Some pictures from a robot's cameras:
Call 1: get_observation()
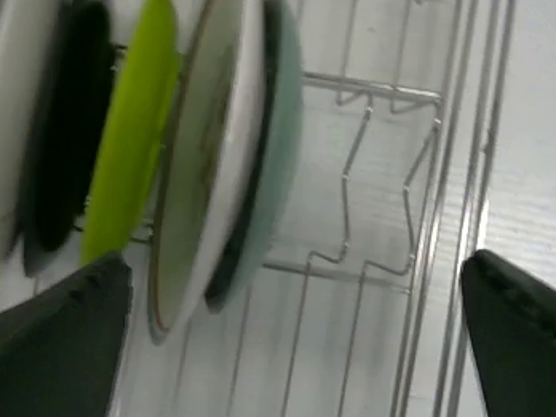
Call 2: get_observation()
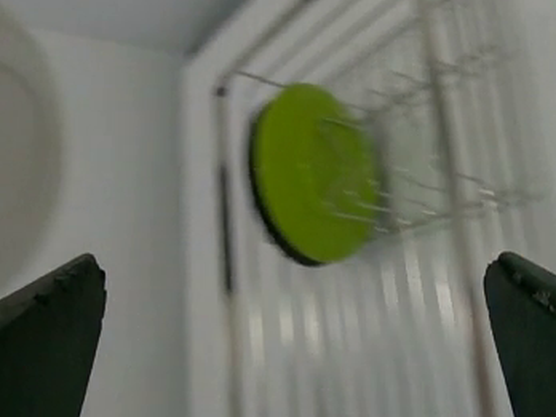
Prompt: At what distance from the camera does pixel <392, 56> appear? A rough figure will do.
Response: approximately 55 cm

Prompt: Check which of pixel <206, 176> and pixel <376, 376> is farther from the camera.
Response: pixel <206, 176>

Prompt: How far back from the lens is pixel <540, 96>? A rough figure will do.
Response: approximately 42 cm

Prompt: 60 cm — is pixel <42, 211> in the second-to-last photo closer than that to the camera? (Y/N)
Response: Y

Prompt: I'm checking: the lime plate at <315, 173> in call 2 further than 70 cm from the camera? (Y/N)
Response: N

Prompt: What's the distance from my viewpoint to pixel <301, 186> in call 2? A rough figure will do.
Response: approximately 47 cm

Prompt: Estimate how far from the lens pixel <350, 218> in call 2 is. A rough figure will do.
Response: approximately 50 cm

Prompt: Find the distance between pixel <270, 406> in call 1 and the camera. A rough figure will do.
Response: approximately 36 cm

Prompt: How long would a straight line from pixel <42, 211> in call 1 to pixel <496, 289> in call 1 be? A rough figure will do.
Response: approximately 19 cm

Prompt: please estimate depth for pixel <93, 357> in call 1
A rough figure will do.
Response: approximately 13 cm

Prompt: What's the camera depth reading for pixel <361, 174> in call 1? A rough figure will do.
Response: approximately 36 cm

